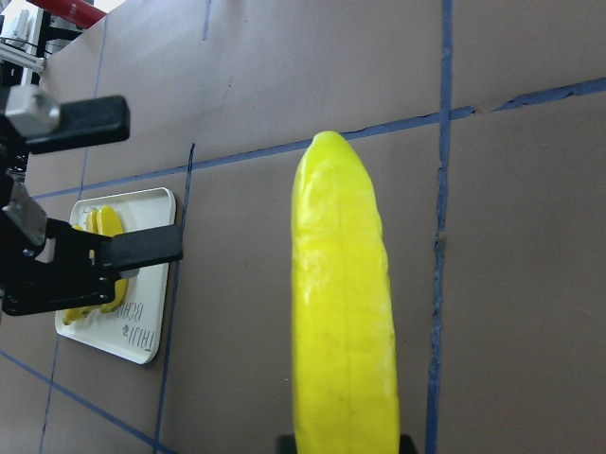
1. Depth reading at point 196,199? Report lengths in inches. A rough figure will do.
25 in from the camera.
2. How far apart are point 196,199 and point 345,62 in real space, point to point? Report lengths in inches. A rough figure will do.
11 in
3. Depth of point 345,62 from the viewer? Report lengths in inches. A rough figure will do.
Roughly 19 in.
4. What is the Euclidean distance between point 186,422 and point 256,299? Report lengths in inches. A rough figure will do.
8 in
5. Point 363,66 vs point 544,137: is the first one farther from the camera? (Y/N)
Y
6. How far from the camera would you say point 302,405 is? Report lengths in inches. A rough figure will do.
About 5 in.
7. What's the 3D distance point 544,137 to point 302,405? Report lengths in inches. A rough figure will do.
About 12 in.
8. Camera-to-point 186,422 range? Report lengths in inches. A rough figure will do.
Maybe 23 in.
